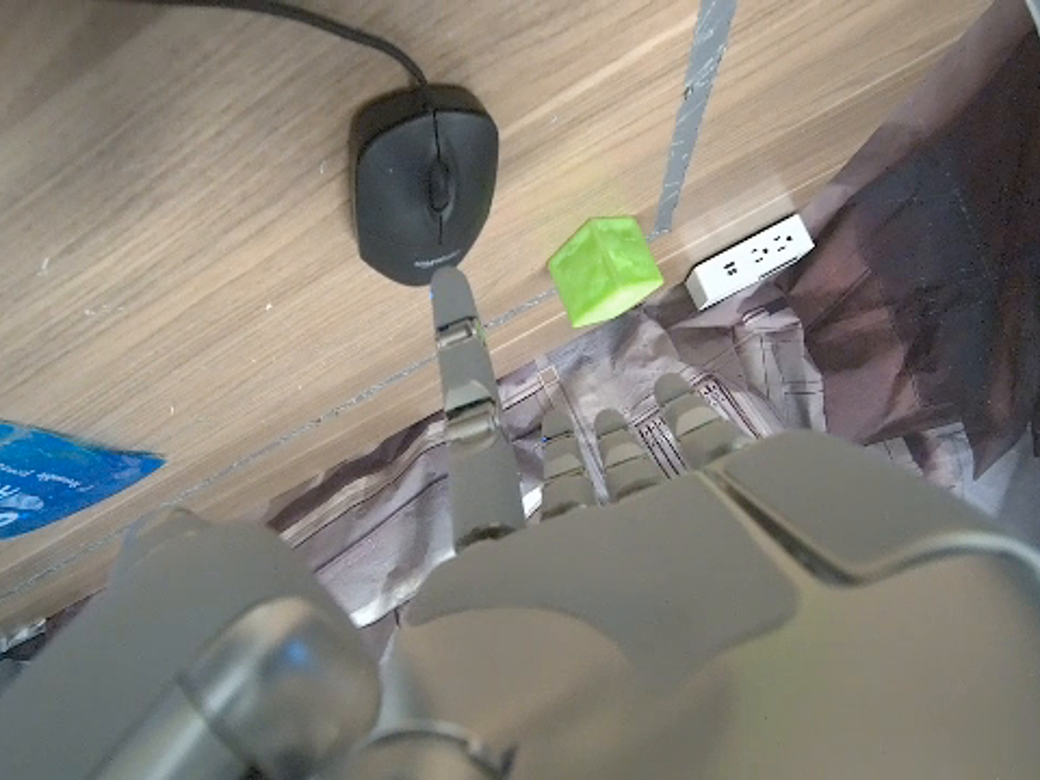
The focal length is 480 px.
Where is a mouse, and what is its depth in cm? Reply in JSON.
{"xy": [425, 133], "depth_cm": 16.3}
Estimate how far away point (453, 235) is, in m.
0.20
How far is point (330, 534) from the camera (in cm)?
74.4
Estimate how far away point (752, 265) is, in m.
0.60
